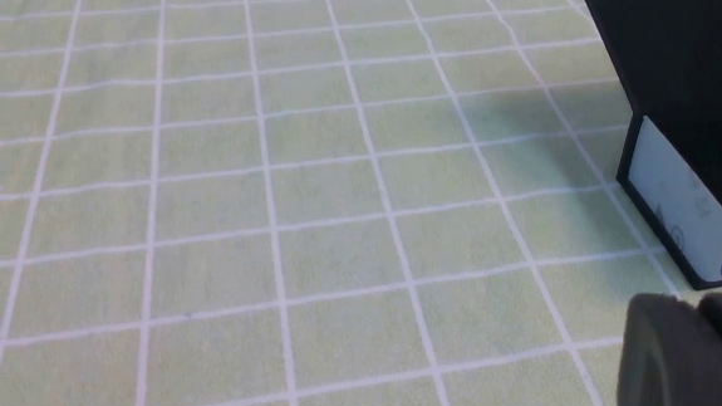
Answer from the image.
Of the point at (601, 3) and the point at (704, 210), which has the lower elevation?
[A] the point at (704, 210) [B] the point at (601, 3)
A
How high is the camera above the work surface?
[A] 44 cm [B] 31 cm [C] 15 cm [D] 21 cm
D
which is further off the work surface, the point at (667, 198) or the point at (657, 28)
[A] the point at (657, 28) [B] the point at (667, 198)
A
